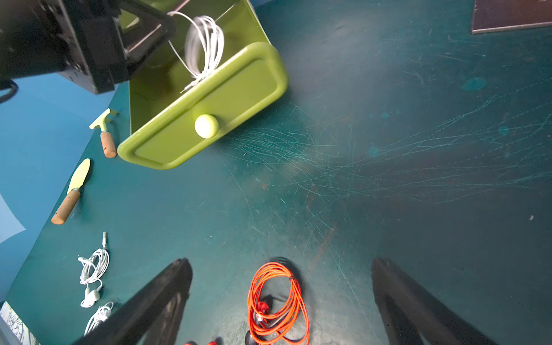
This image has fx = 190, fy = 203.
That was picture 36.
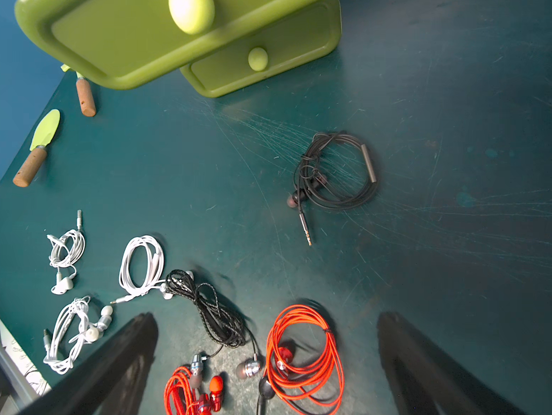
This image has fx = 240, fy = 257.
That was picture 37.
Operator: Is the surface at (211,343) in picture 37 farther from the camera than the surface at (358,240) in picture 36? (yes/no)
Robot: yes
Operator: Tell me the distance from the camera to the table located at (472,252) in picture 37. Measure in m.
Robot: 0.205m
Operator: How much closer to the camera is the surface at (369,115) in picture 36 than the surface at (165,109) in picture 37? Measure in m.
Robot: 0.137m
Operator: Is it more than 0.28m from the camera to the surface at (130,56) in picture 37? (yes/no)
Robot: no
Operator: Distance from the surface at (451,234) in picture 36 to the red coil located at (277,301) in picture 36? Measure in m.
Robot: 0.176m
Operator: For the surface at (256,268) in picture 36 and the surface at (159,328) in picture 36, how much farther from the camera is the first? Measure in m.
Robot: 0.152m
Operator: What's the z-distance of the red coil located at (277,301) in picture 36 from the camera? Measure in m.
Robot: 0.208m
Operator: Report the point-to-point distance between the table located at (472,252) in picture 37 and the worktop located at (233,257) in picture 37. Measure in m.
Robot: 0.216m
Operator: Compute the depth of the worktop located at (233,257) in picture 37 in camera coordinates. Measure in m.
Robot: 0.266m
